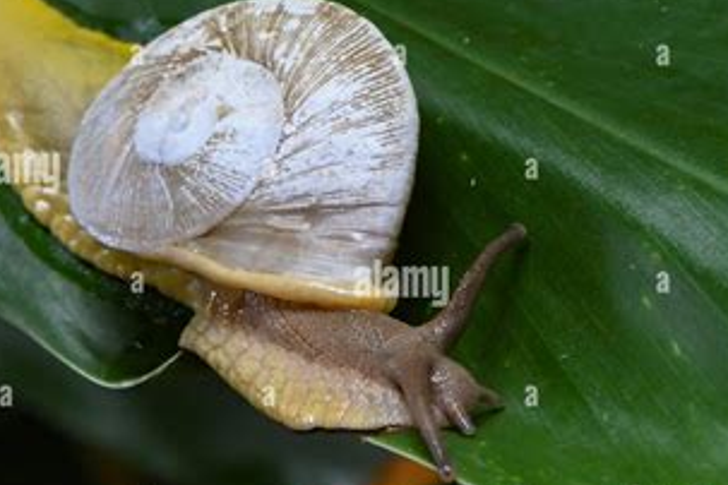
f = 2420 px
check: width of the snail shell located at (255, 150) < 3.9 inches? Write 1 for yes and 0 for no.
1

Depth of the snail shell located at (255, 150) from the viewer (inches)? Round it.
12

Tell me how far into the scene the snail sits, measured from the camera. Measure in inches. Round it.
12

